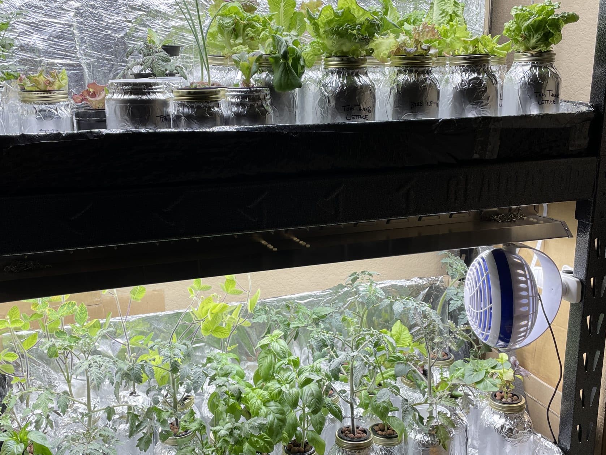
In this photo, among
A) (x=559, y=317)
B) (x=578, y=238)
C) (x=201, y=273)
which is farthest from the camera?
(x=559, y=317)

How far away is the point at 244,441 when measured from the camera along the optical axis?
1.09m

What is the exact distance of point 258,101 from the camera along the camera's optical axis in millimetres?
1013

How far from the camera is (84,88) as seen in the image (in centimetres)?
127

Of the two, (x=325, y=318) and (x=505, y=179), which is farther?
(x=325, y=318)

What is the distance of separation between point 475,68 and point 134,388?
854 mm

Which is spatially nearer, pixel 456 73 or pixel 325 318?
pixel 456 73

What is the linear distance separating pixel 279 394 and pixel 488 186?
51cm

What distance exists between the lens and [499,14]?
1646mm

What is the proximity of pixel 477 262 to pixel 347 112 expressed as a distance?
1.36 feet

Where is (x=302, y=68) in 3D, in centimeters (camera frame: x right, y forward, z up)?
(0, 102, 24)

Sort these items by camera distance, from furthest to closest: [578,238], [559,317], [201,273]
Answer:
[559,317], [578,238], [201,273]

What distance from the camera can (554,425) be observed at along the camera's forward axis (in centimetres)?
153

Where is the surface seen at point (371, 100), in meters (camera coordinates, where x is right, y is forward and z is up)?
(0.11, 1.08, 0.21)

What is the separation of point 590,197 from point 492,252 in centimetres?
19

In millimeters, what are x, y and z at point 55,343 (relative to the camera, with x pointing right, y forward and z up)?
(-443, 1156, -207)

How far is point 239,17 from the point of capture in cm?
108

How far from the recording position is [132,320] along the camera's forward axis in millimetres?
1328

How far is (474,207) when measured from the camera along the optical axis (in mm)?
1111

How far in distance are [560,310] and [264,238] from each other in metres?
0.79

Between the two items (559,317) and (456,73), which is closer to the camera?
(456,73)

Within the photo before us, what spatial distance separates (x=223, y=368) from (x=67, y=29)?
28.3 inches

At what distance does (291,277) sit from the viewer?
1544 mm
